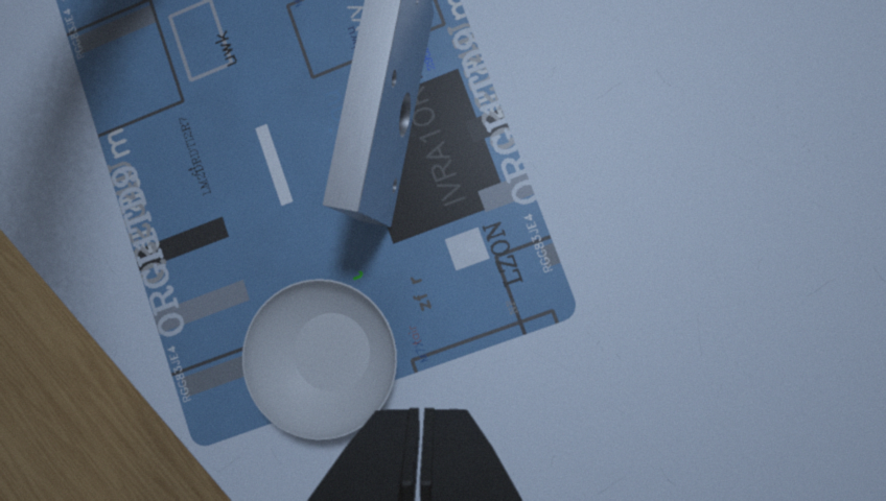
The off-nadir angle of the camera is 6°.
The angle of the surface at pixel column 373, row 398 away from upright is 41°.
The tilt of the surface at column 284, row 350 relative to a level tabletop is 36°.
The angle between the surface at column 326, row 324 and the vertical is 90°.
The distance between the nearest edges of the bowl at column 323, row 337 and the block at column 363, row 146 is 51 millimetres.
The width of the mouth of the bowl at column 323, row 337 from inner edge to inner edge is 120 millimetres.
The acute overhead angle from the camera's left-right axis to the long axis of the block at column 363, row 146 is 79°.
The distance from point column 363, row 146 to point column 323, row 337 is 176 millimetres.
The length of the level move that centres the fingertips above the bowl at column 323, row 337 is 120 millimetres.
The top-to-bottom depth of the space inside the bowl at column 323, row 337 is 31 millimetres.
